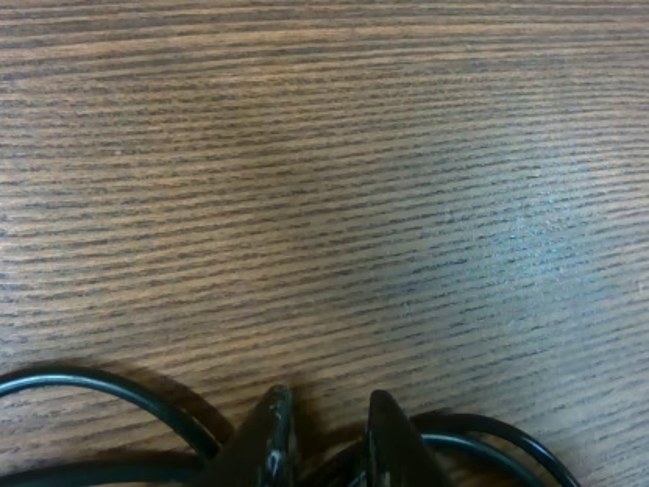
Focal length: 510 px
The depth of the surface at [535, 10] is 4.8 in.
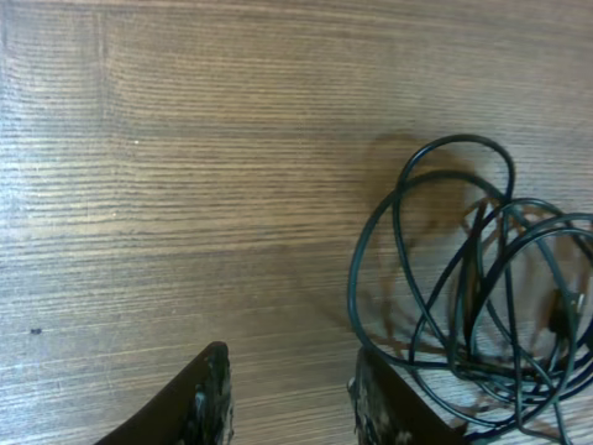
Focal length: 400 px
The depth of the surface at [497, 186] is 8.9 in.
